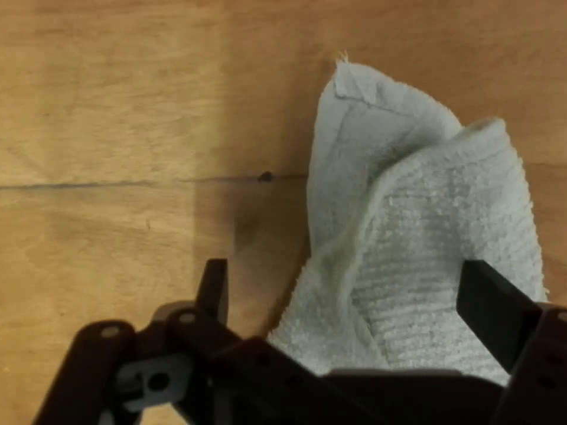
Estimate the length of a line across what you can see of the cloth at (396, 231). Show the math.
Real size: about 8.9 cm
Opposite edges: (308, 212), (541, 262)
Size in pixels = sqrt((541 - 308)^2 + (262 - 212)^2) = 238 px
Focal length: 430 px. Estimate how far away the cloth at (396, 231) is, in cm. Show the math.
Distance = focal length * real size / size in pixels = 430 * 8.9 / 238 = 16.1 cm
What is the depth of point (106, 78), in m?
0.177
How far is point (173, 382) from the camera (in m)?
0.114
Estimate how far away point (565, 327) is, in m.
0.111
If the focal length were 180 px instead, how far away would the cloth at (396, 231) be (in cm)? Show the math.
Distance = focal length * real size / size in pixels = 180 * 8.9 / 238 = 6.7 cm
